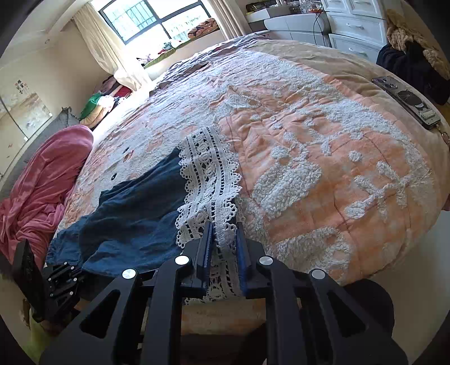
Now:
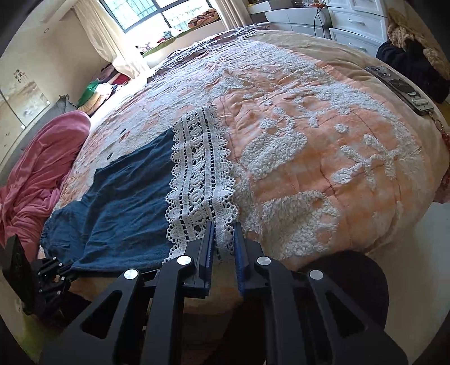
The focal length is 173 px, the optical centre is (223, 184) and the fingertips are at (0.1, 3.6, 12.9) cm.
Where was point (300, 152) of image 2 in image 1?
[315, 186]
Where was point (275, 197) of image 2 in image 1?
[289, 237]
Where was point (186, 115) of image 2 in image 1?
[192, 134]
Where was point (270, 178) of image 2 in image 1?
[285, 216]
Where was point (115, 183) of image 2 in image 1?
[121, 207]
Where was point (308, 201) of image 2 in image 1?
[322, 238]
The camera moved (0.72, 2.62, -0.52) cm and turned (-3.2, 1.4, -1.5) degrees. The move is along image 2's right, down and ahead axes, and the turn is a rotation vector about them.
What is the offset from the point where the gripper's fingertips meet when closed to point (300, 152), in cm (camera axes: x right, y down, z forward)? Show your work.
Same point in image 1: (315, 186)
Lens distortion: too large to triangulate
Estimated depth ≈ 14.8 cm
Right of the camera ≈ 7.2 cm
Down from the camera ≈ -3.0 cm
Offset = (right, down, depth) - fingertips = (7.2, -3.0, 14.8) - (0.1, 3.6, 12.9) = (7.1, -6.6, 1.9) cm
Between the fingers? no
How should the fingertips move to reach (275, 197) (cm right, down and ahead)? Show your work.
Same point in image 1: (289, 237)
Lens distortion: too large to triangulate
Estimated depth ≈ 13.9 cm
Right of the camera = (x - centre x) × depth / focal length = (275 - 223) × 13.9 / 173 = 4.2 cm
Down from the camera = (y - centre y) × depth / focal length = (197 - 184) × 13.9 / 173 = 1.0 cm
Offset = (right, down, depth) - fingertips = (4.2, 1.0, 13.9) - (0.1, 3.6, 12.9) = (4.1, -2.6, 1.0) cm
Between the fingers? no
